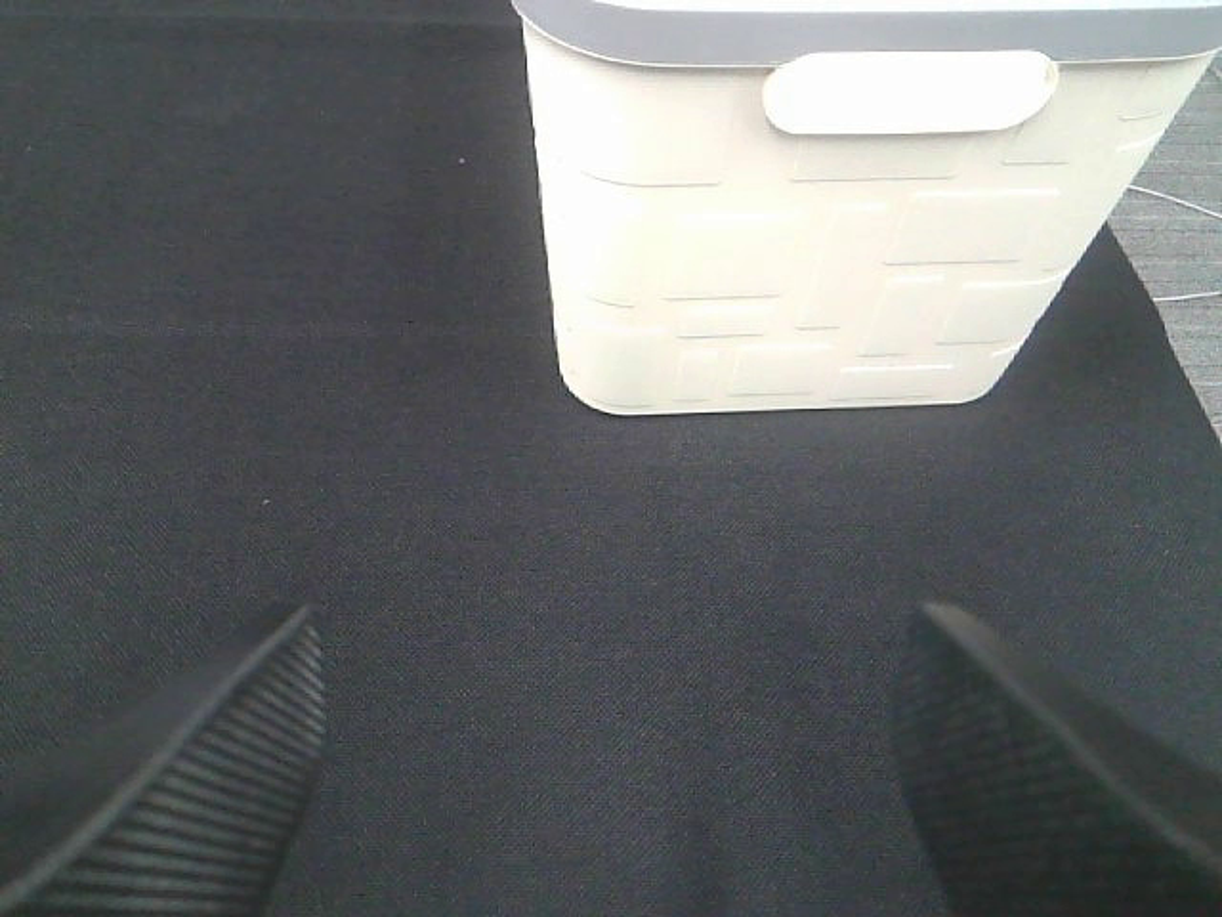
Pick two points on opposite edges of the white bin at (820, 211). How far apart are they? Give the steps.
Actual size ≈ 19.4 cm
Edges: (543, 208), (1114, 208)
Size in pixels = 1114 - 543 = 571 px
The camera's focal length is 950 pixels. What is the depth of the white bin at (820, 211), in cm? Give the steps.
Depth = focal length * actual size / size in pixels = 950 * 19.4 / 571 = 32.3 cm
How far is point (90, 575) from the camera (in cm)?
35.4
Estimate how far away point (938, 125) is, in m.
0.282
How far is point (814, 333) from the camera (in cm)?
37.3
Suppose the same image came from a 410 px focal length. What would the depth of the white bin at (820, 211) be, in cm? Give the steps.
Depth = focal length * actual size / size in pixels = 410 * 19.4 / 571 = 13.9 cm
